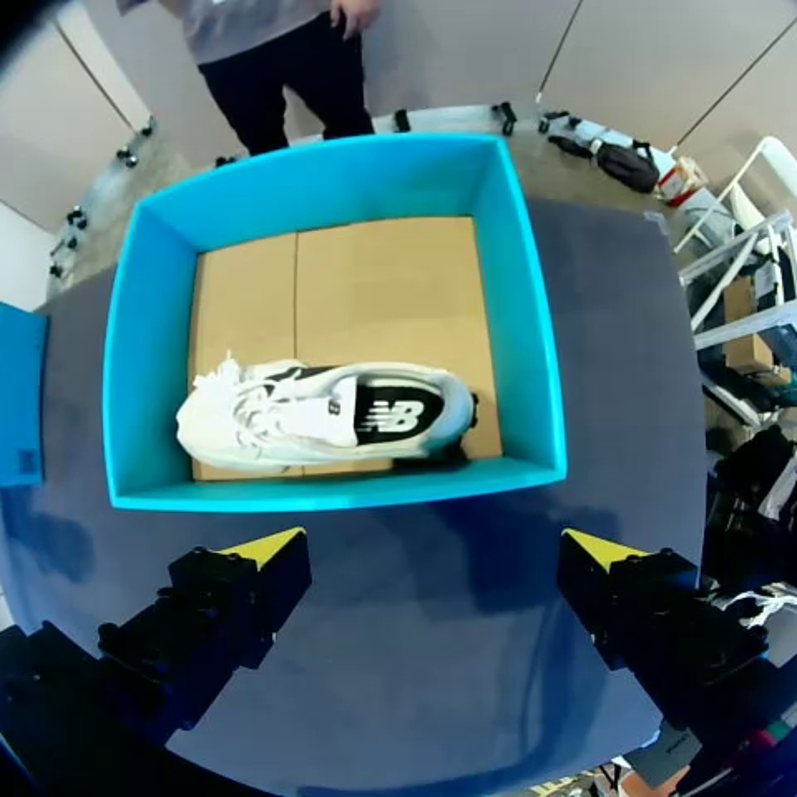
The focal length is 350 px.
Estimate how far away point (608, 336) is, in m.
0.39
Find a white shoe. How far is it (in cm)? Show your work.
Location: (327, 412)
Edge pixels: (325, 466), (328, 368)
Apparent size = sqrt((328 - 325)^2 + (466 - 368)^2) = 98 px
Real size: about 7.6 cm
Depth = focal length * real size / apparent size = 350 * 7.6 / 98 = 27.1 cm
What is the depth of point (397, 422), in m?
0.31
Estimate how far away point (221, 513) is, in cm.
33.5
